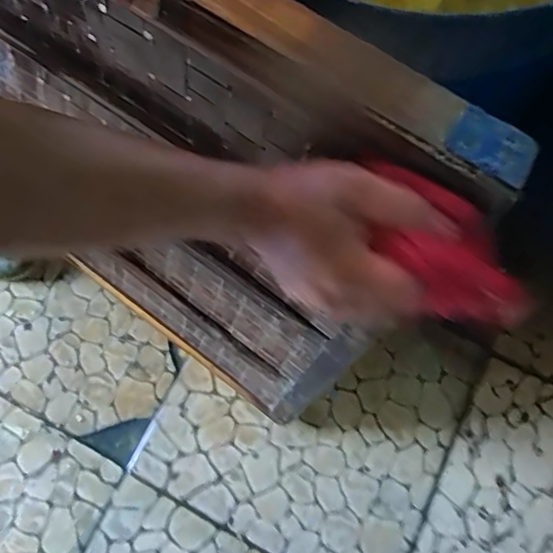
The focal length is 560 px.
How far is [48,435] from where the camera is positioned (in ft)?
2.78

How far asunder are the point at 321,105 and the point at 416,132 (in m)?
0.06

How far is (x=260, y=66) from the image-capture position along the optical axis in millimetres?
342

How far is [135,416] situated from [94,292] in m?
0.20

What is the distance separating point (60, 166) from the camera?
310 mm

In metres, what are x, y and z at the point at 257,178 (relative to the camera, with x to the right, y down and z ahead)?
(-0.012, -0.062, 0.344)

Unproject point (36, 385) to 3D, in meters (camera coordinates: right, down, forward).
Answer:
(-0.357, 0.156, 0.858)

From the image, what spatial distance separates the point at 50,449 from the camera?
0.84 metres

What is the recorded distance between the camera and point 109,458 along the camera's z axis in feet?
2.77

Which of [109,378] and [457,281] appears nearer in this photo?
[457,281]

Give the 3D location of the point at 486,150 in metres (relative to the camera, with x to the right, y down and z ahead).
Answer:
(0.124, -0.076, 0.329)

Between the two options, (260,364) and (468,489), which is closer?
(260,364)

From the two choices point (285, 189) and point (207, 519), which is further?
point (207, 519)

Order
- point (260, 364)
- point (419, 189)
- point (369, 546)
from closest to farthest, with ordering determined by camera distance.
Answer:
1. point (419, 189)
2. point (260, 364)
3. point (369, 546)

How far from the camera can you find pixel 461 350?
0.88 meters

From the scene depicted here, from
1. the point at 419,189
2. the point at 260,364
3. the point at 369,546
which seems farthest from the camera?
the point at 369,546

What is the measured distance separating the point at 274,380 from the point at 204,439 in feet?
0.65

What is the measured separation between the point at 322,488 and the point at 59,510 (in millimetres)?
370

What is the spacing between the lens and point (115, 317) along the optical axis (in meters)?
0.88

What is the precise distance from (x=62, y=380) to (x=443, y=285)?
0.69 m

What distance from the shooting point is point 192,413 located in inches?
33.65

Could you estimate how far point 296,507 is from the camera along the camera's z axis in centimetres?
83.5

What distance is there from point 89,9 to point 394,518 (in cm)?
74.6
